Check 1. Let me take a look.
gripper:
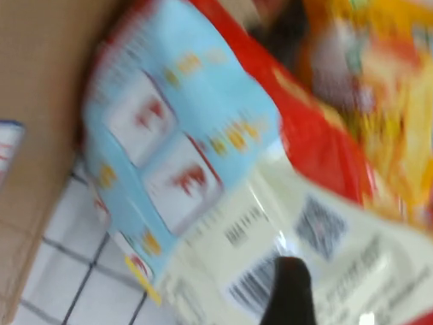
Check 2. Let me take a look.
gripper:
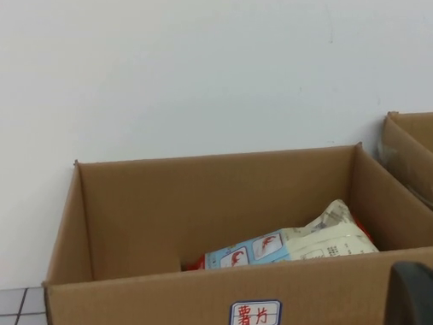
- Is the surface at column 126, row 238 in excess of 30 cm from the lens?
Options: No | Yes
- Yes
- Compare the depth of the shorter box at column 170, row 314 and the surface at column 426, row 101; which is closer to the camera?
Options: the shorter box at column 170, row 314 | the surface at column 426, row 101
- the shorter box at column 170, row 314
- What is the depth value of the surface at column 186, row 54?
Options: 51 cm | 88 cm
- 51 cm
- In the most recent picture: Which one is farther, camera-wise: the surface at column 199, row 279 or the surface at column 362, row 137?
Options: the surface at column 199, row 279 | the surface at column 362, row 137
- the surface at column 362, row 137
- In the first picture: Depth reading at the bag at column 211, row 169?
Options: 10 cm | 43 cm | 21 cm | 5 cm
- 21 cm
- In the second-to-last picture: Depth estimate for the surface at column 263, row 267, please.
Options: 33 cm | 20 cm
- 20 cm
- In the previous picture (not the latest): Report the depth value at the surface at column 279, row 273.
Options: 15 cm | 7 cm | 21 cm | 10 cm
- 10 cm
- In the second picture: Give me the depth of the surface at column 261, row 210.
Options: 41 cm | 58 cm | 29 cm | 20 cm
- 58 cm
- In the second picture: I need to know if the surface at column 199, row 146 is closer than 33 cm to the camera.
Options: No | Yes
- No
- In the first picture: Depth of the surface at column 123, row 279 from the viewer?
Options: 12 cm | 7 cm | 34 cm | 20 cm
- 34 cm
